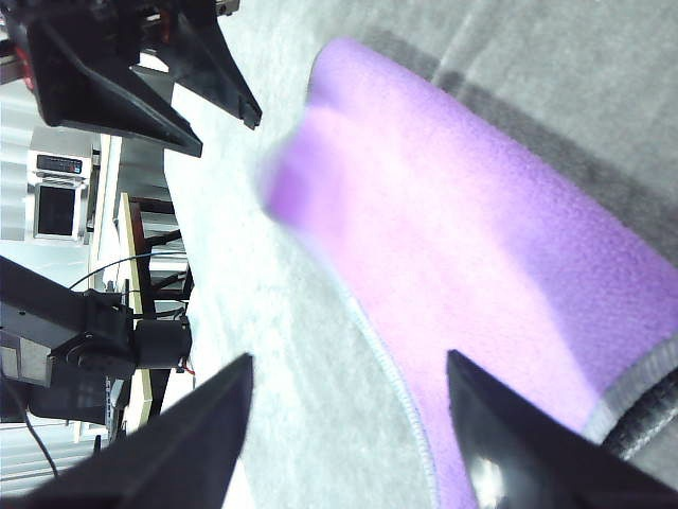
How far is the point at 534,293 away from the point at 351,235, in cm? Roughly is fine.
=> 12 cm.
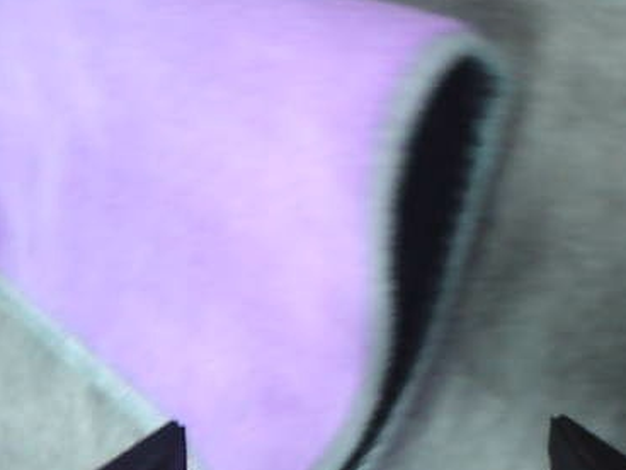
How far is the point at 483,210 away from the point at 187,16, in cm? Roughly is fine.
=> 8 cm.
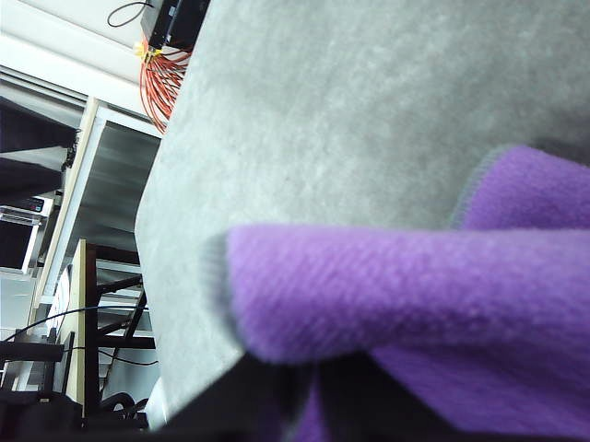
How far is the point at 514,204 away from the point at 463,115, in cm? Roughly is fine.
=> 7 cm.
